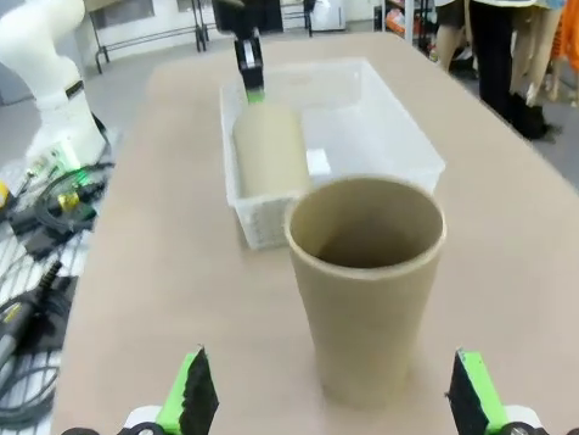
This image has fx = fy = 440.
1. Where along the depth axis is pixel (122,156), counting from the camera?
Roughly 2 ft
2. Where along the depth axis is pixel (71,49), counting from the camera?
Roughly 11 ft
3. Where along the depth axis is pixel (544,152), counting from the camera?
Roughly 7 ft
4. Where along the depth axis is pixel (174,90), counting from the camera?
Roughly 3 ft
